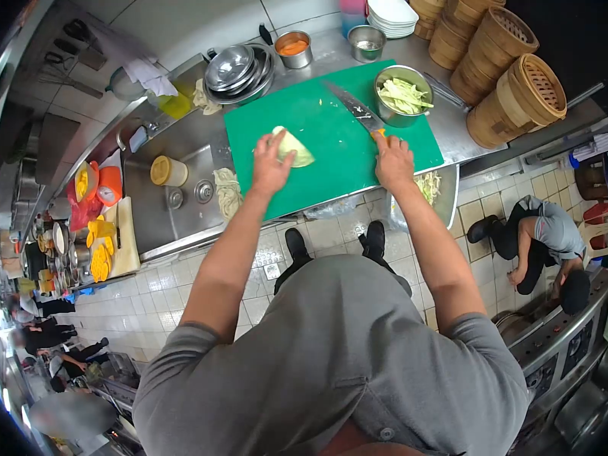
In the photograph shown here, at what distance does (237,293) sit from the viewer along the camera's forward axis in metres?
0.38

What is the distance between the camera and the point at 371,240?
144.2cm

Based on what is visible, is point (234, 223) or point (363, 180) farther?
point (363, 180)

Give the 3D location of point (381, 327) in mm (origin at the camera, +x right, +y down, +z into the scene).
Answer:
(95, 124, 258)

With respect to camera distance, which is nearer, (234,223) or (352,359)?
(352,359)

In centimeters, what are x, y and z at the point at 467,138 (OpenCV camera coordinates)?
(51.1, -28.0, 55.9)

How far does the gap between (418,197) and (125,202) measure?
1.07 meters

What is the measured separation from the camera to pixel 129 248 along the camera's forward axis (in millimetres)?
767

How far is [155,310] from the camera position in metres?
1.88

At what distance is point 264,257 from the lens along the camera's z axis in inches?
62.02

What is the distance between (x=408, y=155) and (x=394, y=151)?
0.04 meters

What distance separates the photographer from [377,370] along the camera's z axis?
0.19 meters

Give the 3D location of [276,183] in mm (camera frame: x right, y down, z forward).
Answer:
(-63, -103, 535)

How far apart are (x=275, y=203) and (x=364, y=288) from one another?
39.6 centimetres

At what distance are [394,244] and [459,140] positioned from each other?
3.099ft

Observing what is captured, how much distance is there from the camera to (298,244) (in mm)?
1507

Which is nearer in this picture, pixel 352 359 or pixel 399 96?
pixel 352 359

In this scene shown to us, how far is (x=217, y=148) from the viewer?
721 millimetres

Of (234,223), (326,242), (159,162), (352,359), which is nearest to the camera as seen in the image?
(352,359)

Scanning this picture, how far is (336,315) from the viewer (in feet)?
0.90

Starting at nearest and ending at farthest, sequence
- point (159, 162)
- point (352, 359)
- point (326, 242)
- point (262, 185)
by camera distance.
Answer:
point (352, 359), point (262, 185), point (159, 162), point (326, 242)

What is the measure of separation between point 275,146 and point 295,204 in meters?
0.17

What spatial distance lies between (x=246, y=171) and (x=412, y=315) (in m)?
0.56
